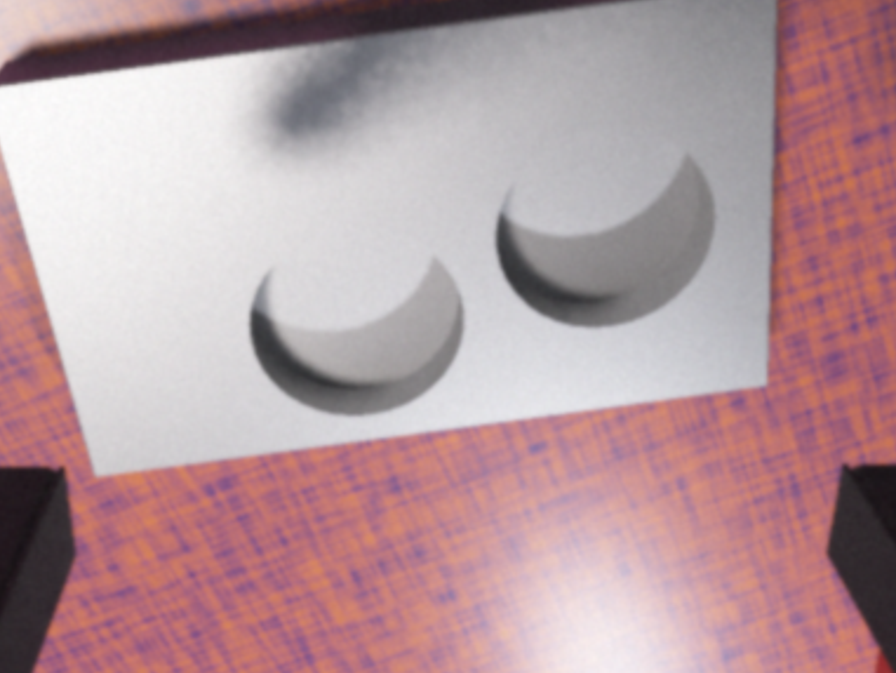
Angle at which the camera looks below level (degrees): 59 degrees
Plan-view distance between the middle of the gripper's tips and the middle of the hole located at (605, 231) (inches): 1.7 inches
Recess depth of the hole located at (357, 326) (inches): 0.4 inches
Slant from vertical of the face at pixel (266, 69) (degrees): 90 degrees
